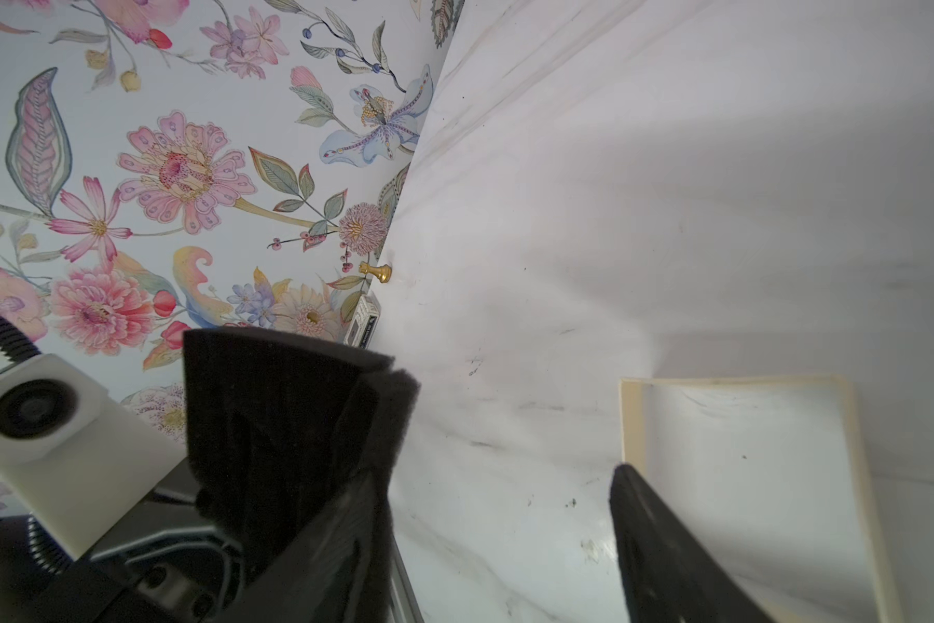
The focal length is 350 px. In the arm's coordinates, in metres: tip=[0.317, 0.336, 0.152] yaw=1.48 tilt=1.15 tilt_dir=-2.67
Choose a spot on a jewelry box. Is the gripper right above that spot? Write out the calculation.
Jewelry box: at (630, 425)
Going straight down, the gripper lands at: (697, 485)
Offset right in the picture ~ -0.031 m
Offset up in the picture ~ 0.028 m
Picture right, in the arm's axes = (cos(yaw), sin(yaw)) = (cos(1.48), sin(1.48)) = (0.091, 0.996)
Picture up, in the arm's axes = (-sin(yaw), cos(yaw)) = (-0.996, 0.091)
Move = offset right * picture right + offset up * picture up = -0.031 * (0.091, 0.996) + 0.028 * (-0.996, 0.091) = (-0.031, -0.028) m
Target = tip + move = (0.317, 0.336) + (-0.031, -0.028) = (0.286, 0.308) m
Length of the move = sqrt((-0.031)**2 + (-0.028)**2) = 0.042 m
Lined up (within 0.02 m)? 0.042 >= 0.02, so no
